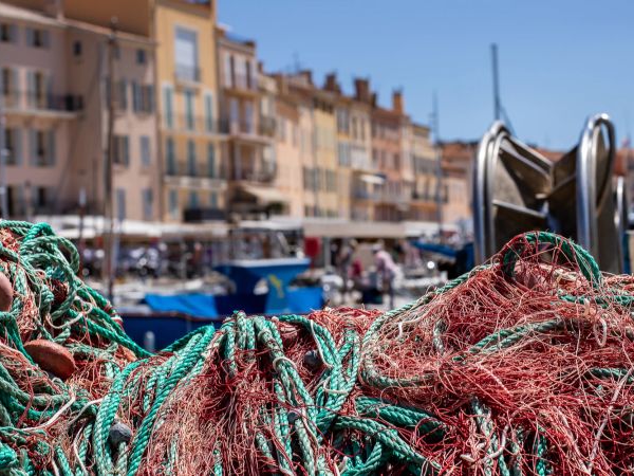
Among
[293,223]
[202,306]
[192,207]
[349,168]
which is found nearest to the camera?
[202,306]

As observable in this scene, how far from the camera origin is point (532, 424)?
119 inches

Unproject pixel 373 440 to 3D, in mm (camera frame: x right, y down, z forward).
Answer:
(181, 649, 3134)

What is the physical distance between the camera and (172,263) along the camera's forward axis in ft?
120

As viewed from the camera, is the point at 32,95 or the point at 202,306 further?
the point at 32,95

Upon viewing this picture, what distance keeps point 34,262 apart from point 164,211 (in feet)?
161

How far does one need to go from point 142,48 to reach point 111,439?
165ft

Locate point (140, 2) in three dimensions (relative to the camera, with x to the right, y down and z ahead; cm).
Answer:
(-926, -1232, 5185)

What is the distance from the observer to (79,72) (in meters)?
48.7

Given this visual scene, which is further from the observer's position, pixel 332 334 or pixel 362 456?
pixel 332 334

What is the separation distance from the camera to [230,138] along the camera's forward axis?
5748 cm

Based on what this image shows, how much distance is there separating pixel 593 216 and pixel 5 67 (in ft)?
142

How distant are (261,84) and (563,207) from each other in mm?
53171

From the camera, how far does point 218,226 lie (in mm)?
51169

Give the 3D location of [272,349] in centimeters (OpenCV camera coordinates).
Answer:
(-16, 40, 353)

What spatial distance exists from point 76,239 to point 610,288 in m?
27.8

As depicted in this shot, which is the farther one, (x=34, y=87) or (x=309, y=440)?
(x=34, y=87)

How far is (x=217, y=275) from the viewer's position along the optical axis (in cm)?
3021

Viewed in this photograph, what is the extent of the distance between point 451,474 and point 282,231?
37.1 meters

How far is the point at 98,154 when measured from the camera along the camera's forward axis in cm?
4816

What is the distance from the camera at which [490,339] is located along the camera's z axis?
3.46m

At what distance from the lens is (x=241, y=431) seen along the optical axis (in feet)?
10.8

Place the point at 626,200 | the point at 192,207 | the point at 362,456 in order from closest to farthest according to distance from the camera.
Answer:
the point at 362,456 → the point at 626,200 → the point at 192,207
